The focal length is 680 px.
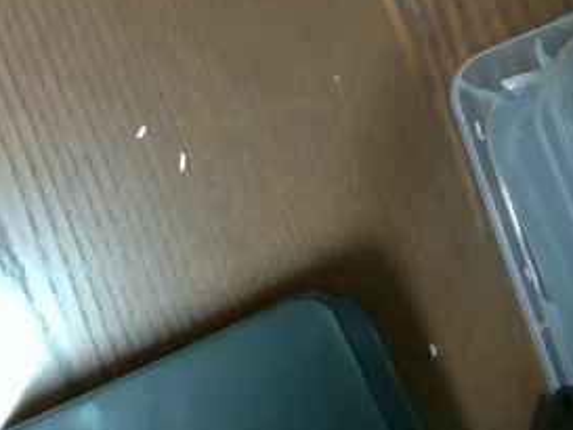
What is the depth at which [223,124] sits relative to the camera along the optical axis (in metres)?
0.292

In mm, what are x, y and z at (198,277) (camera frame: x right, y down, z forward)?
(-39, 27, 295)

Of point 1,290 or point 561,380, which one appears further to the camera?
point 561,380

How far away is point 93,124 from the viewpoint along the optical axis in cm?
28.7

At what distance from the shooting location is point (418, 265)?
0.302 metres

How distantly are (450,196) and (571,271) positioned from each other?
0.200 feet

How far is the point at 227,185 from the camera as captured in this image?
0.962 ft

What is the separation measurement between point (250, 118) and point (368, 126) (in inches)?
2.00

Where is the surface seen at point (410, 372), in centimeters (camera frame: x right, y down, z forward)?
(5.3, 6.8, 30.4)

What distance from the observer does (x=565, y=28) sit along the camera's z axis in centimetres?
30.0

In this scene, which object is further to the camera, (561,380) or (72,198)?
(561,380)

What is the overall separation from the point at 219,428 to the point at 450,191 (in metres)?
0.143

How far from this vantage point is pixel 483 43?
0.982 feet

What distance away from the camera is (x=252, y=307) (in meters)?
0.297

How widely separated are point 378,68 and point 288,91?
0.132 ft

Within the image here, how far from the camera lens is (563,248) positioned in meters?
0.302

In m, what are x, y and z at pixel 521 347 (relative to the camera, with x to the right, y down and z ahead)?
(0.101, 0.057, 0.308)

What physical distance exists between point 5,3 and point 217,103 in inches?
3.98

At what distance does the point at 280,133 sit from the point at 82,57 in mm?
91

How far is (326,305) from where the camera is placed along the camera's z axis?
0.977ft
